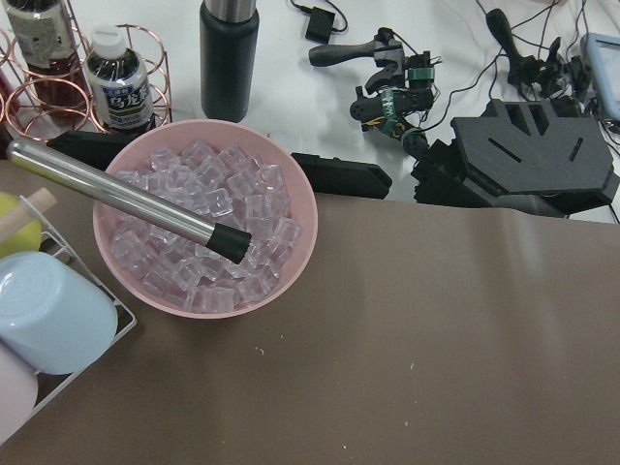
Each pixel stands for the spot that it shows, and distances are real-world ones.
* **the spot at (385, 47)–the spot at (299, 277) distance:** 41 cm
* **distance between the spot at (475, 209) and the spot at (375, 44):** 31 cm
* **the spot at (475, 209) vs the spot at (375, 44) nearer:** the spot at (475, 209)
* **the spot at (299, 277) distance from viewpoint:** 51 cm
* **the spot at (410, 37) to the spot at (385, 47) depth separation:** 15 cm
* **straight-line distance the spot at (522, 236) to the spot at (410, 37):** 46 cm
